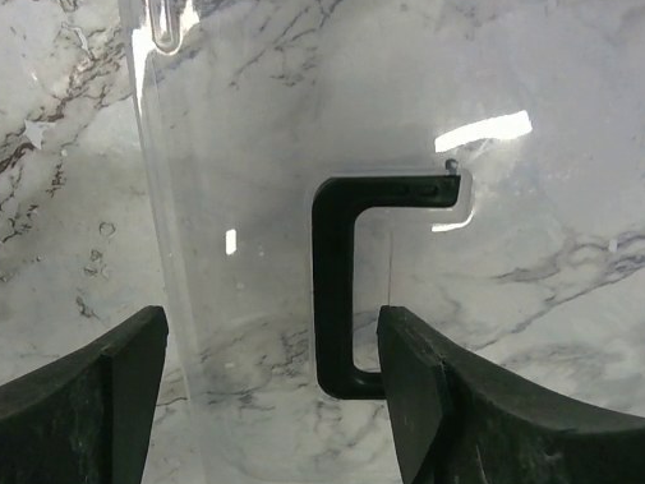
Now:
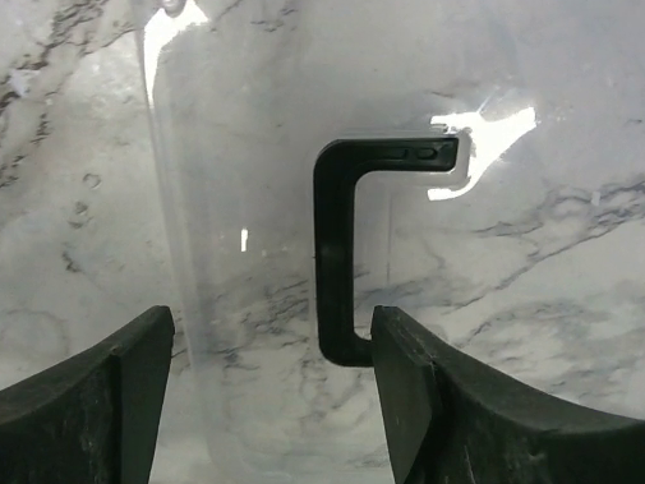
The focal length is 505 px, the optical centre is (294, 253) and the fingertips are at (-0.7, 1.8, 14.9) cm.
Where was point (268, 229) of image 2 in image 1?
[271, 272]
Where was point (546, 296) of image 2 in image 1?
[561, 339]
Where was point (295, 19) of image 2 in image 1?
[315, 74]
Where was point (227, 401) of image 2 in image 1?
[240, 440]
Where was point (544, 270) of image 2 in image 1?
[560, 314]
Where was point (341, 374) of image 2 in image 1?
[356, 414]
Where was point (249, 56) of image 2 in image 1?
[267, 109]
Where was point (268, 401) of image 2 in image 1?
[281, 440]
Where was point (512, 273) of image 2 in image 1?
[528, 317]
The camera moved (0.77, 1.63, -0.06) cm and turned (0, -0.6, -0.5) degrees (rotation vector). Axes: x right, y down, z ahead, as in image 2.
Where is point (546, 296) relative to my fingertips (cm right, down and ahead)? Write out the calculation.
Match in image 1: (561, 339)
Lens distortion: small
Corrected for the turn = (561, 339) rotated by (0, 0.6, 0.5) degrees = (567, 342)
Shift in y = 342 − 296 = 46 px
Pixels from centre = 342 − 253 = 89 px
Depth = (focal length × move down − pixels from centre × move ahead) / shift = (505 × 1.63 − 89 × (-0.06)) / 46 = (823.15 − (-5.34)) / 46 = 828.49 / 46 = 18.0 cm
Right of the camera = (x − centre x) × depth / focal length = (546 − 294) × 18.0 / 505 = 9.0 cm
Down from the camera = (y − centre y) × depth / focal length = (296 − 253) × 18.0 / 505 = 1.5 cm
Offset = (right, down, depth) − fingertips = (9.0, 1.5, 18.0) − (-0.7, 1.8, 14.9) = (9.7, -0.3, 3.1) cm
Would closing now pinch that exact spot? no
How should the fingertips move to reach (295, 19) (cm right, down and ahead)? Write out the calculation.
Match in image 1: (315, 74)
Lens distortion: small
Corrected for the turn = (315, 74) rotated by (0, 0.6, 0.5) degrees = (322, 74)
Shift in y = 74 − 19 = 55 px
Pixels from centre = 74 − 253 = -179 px
Depth = (focal length × move down − pixels from centre × move ahead) / shift = (505 × 1.63 − (-179) × (-0.06)) / 55 = (823.15 − 10.74) / 55 = 812.41 / 55 = 14.8 cm
Right of the camera = (x − centre x) × depth / focal length = (295 − 294) × 14.8 / 505 = 0.0 cm
Down from the camera = (y − centre y) × depth / focal length = (19 − 253) × 14.8 / 505 = -6.9 cm
Offset = (right, down, depth) − fingertips = (0.0, -6.9, 14.8) − (-0.7, 1.8, 14.9) = (0.7, -8.7, -0.1) cm
Would closing now pinch that exact spot? no
